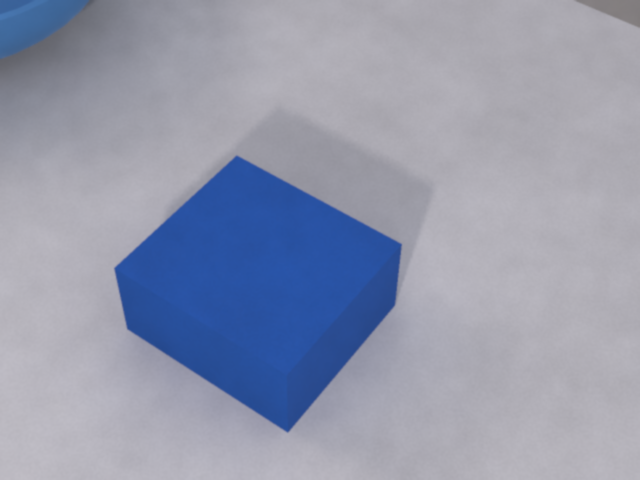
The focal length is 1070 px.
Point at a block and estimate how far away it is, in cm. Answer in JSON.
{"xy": [260, 289], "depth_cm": 29.7}
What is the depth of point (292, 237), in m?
0.309
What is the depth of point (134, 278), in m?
0.299
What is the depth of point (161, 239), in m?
0.308
